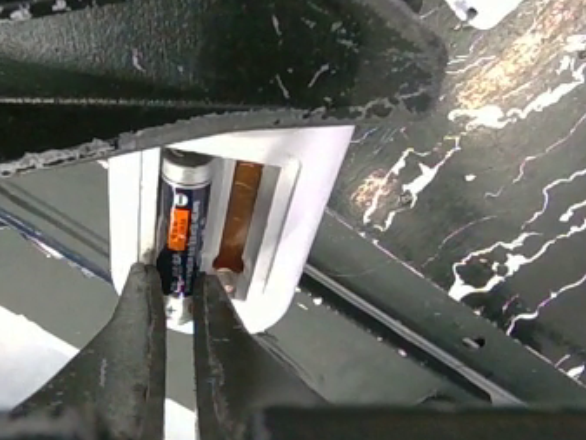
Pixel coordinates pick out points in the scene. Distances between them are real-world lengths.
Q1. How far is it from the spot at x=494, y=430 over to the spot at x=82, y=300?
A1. 13.6 inches

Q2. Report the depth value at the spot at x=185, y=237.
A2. 5.2 inches

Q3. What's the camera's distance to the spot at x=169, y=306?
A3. 4.6 inches

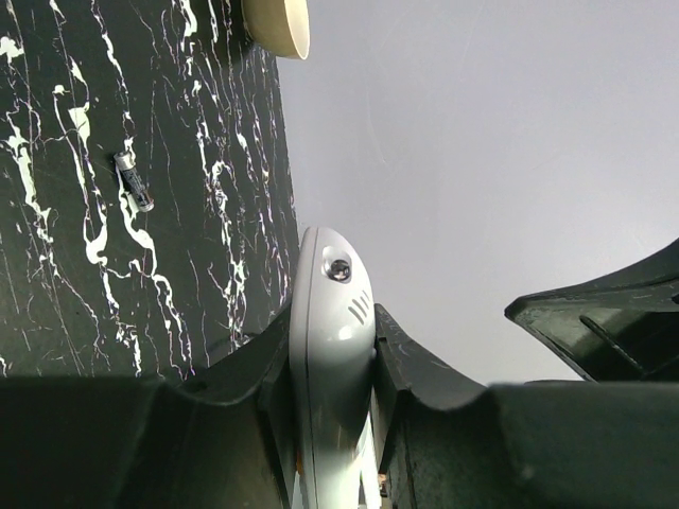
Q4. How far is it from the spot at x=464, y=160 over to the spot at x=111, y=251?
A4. 22.4 inches

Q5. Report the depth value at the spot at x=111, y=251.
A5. 10.5 inches

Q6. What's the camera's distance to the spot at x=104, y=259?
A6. 10.2 inches

